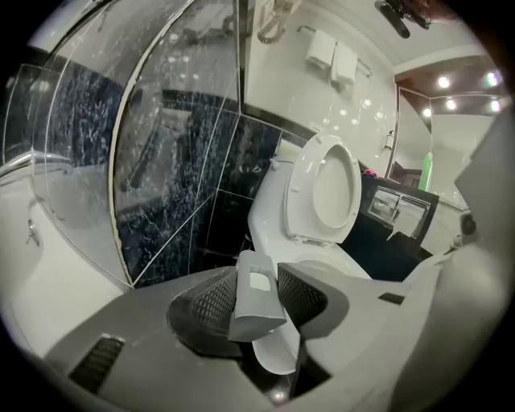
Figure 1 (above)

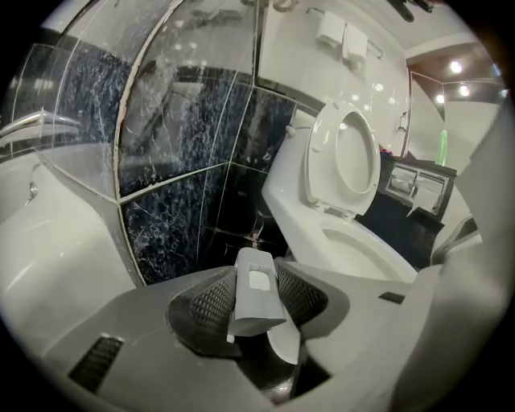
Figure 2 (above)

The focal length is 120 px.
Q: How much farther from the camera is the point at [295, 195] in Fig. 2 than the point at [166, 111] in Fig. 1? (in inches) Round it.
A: 12
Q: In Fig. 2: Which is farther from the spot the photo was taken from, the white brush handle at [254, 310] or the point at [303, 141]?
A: point at [303, 141]
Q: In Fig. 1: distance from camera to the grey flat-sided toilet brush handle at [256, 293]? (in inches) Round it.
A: 3
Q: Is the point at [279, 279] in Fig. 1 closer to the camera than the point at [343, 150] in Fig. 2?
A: Yep.
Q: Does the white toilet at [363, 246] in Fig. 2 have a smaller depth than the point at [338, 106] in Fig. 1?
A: Yep.
